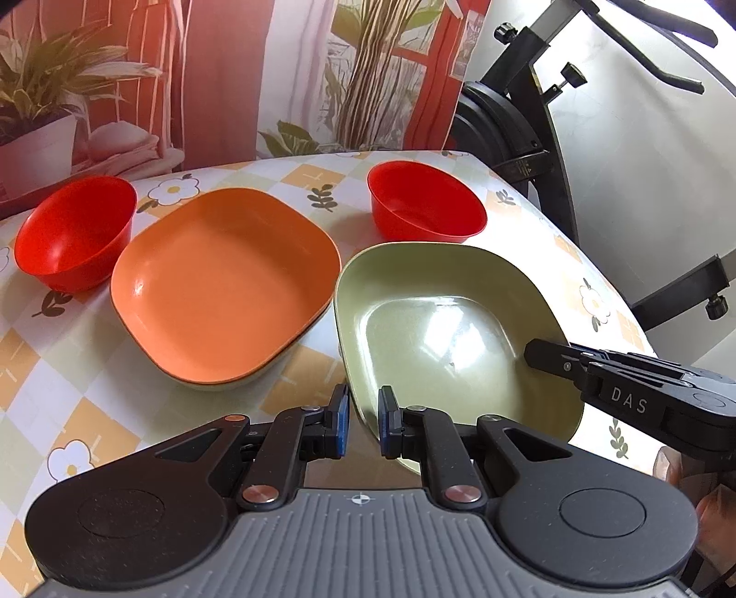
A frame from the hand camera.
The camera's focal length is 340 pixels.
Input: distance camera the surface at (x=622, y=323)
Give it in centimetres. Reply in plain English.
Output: The range from the camera to the surface at (x=622, y=323) is 36.7cm.
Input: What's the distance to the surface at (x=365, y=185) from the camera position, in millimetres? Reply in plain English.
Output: The surface at (x=365, y=185) has a depth from the camera of 383mm.
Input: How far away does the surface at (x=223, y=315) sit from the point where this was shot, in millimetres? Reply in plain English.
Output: The surface at (x=223, y=315) appears at a camera distance of 232mm.
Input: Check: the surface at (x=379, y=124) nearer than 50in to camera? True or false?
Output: True.
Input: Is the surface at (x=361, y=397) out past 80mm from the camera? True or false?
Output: True.
